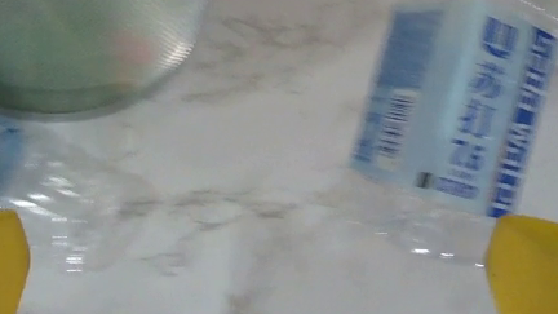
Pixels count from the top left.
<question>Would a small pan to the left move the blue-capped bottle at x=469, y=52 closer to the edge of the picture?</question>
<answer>yes</answer>
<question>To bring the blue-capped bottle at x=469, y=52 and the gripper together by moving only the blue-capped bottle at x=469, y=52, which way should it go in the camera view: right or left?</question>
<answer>left</answer>
